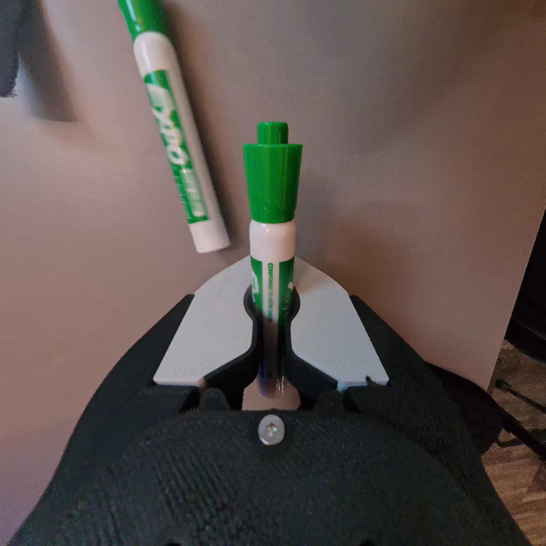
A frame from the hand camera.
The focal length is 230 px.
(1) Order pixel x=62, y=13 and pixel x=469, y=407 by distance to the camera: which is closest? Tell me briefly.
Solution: Pixel x=62, y=13 is closer.
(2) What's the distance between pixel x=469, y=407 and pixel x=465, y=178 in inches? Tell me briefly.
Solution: 7.0 in
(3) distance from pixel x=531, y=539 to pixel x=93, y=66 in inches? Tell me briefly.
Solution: Roughly 148.5 in in a straight line.
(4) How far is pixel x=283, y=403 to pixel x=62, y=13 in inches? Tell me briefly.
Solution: roughly 10.1 in
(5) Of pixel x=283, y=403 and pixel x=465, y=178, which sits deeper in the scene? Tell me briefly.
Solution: Pixel x=283, y=403 is the farther one.
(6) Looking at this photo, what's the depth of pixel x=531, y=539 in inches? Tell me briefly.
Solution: Depth: 76.8 in.
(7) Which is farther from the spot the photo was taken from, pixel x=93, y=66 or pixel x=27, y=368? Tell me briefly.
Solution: It's pixel x=27, y=368.
